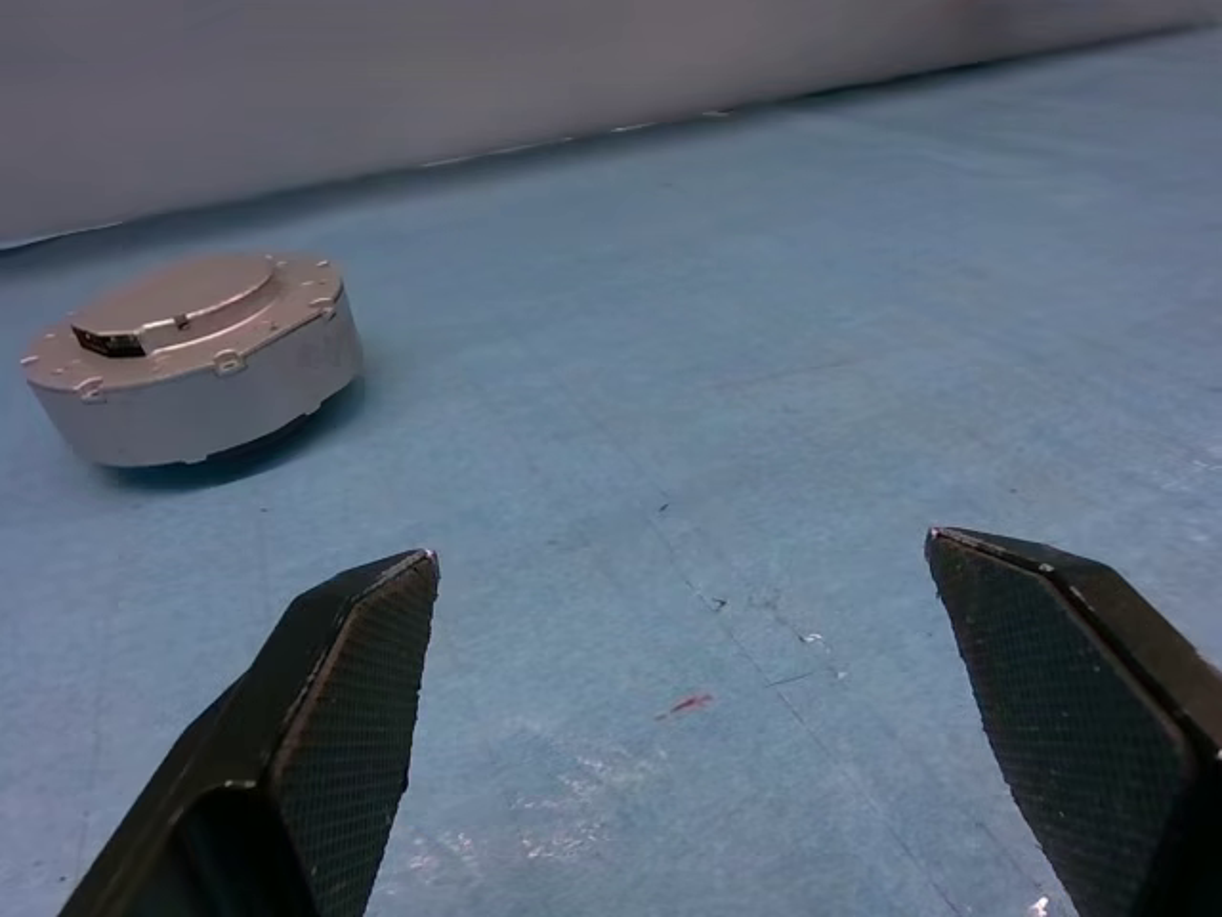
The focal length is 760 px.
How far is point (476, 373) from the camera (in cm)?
30.8
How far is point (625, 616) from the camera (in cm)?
20.3
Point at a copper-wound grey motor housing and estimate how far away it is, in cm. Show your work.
Pixel: (201, 358)
Opposite edges: (52, 417), (346, 300)
Apparent size = sqrt((346 - 52)**2 + (417 - 300)**2) = 316 px
True size ~ 10.3 cm
Distance = focal length * true size / apparent size = 760 * 10.3 / 316 = 24.8 cm
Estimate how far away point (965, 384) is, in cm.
27.4
